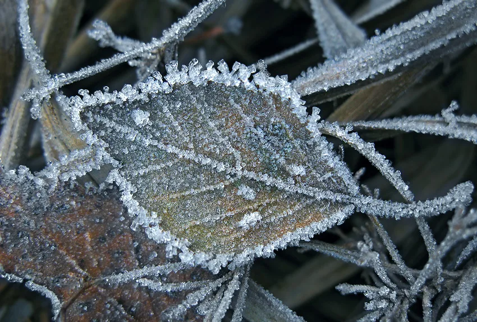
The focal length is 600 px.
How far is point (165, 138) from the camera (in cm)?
8.8
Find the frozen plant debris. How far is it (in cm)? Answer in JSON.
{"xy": [232, 163], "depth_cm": 8.9}
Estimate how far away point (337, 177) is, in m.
0.090
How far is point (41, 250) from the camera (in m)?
0.093
